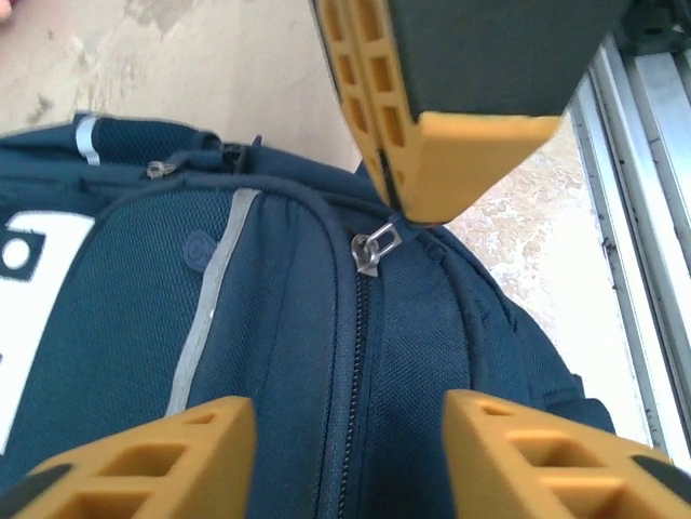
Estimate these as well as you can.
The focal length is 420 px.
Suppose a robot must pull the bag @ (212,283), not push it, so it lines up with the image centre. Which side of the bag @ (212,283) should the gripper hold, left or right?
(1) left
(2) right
2

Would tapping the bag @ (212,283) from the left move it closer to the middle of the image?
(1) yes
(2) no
1

